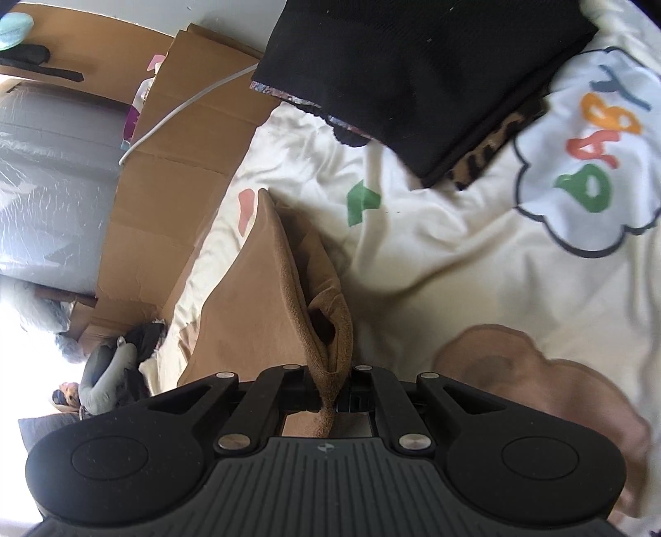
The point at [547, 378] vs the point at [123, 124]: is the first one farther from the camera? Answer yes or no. no
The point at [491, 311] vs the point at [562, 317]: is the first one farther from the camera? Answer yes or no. yes
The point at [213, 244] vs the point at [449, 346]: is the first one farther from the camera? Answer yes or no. yes
